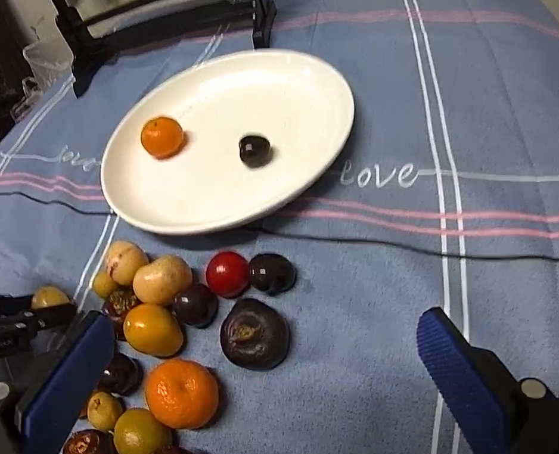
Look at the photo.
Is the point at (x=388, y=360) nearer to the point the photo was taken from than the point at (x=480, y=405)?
No

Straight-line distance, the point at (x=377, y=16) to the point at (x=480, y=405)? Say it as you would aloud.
Fifty centimetres

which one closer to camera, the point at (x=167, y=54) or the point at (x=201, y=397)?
The point at (x=201, y=397)

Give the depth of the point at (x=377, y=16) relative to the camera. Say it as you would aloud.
Forty-three centimetres

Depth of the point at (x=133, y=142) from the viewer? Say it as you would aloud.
Thirty-eight centimetres

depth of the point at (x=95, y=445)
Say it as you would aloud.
Nineteen centimetres

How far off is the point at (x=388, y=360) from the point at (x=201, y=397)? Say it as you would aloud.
Twelve centimetres

